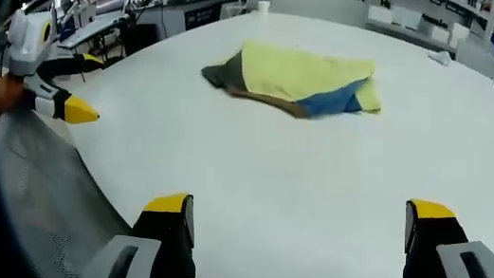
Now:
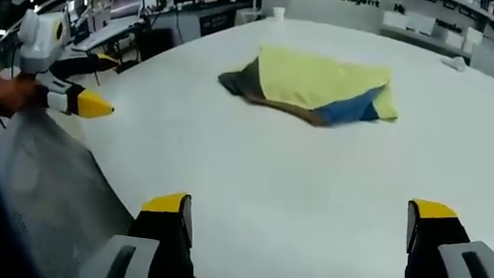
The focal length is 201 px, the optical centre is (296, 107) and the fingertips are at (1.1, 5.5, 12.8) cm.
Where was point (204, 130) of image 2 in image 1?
[187, 124]
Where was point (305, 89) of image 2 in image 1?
[288, 82]
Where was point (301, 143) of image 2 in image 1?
[286, 137]
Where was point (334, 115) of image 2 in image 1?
[316, 108]
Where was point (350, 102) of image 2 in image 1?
[333, 95]
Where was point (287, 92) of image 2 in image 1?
[270, 85]
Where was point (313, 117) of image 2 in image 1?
[295, 109]
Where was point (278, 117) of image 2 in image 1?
[261, 109]
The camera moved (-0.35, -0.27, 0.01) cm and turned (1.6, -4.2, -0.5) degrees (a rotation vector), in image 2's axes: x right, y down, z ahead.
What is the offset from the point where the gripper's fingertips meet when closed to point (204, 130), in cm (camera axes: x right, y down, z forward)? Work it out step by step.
In image 1: (187, 124)
Lens distortion: too large to triangulate
Depth ≈ 27.5 cm
Right of the camera ≈ -13.6 cm
Down from the camera ≈ 3.4 cm
From the fingertips = (right, down, depth) - fingertips = (-13.6, 3.4, 27.5) - (1.1, 5.5, 12.8) = (-14.7, -2.1, 14.7) cm
Between the fingers? no
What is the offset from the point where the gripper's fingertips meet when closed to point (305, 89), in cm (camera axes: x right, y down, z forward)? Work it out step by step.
In image 1: (288, 82)
Lens distortion: small
Without the rotation = (288, 82) rotated by (-1.6, 4.2, 0.5) degrees = (303, 88)
Parallax in x = 303 - 305 = -2 px, too small to triangulate
Depth ≈ 37.9 cm
Right of the camera = (x - centre x) · depth / focal length = (305 - 296) · 37.9 / 201 = 1.7 cm
Down from the camera = (y - centre y) · depth / focal length = (89 - 107) · 37.9 / 201 = -3.4 cm
From the fingertips = (right, down, depth) - fingertips = (1.7, -3.4, 37.9) - (1.1, 5.5, 12.8) = (0.6, -8.9, 25.1) cm
Between the fingers? no
